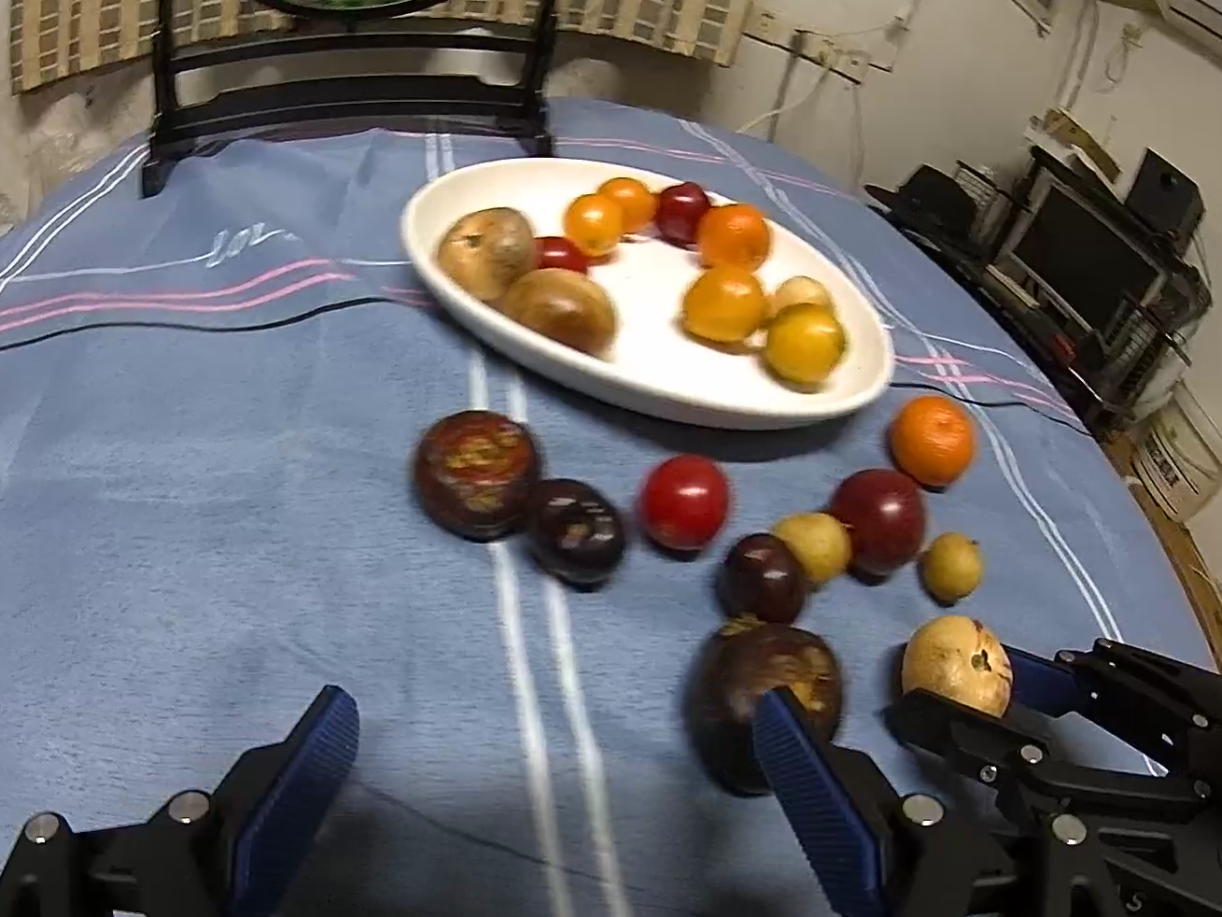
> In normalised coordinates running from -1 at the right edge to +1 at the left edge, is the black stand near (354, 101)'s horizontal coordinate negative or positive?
positive
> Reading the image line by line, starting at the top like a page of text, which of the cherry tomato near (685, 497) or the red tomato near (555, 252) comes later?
the cherry tomato
